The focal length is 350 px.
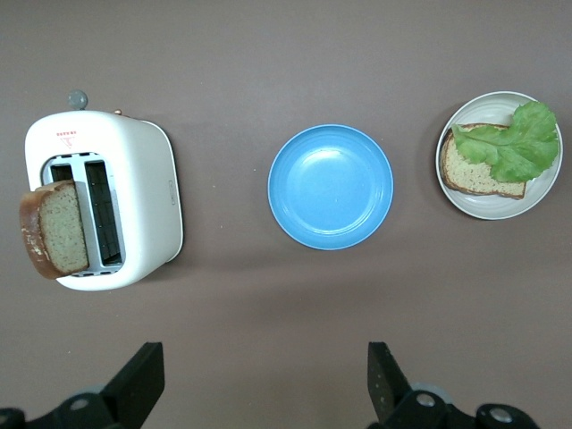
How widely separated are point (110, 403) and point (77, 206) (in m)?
0.375

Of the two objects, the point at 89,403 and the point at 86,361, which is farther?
the point at 86,361

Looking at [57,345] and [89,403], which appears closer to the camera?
[89,403]

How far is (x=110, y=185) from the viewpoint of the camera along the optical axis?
1.356 ft

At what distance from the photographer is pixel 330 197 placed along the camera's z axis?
1.863 ft

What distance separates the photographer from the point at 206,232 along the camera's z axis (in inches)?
23.03

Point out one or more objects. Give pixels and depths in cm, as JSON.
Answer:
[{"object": "lettuce", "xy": [513, 144], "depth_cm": 53.7}]

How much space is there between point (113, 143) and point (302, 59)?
31.1 centimetres

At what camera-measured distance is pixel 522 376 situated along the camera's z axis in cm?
61.6

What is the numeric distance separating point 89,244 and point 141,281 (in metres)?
0.187

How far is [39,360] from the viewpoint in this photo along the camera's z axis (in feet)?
2.039

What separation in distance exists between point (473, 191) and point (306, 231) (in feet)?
0.903

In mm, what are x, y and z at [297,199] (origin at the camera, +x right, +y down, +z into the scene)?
(14, -30, 568)

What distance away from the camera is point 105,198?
0.434 metres

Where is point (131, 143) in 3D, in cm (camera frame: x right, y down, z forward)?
(-19.4, -9.2, 42.6)

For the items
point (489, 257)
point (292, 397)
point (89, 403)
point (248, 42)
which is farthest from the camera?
point (292, 397)

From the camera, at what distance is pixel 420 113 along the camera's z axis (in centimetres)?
55.5

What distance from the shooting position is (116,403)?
11.2cm
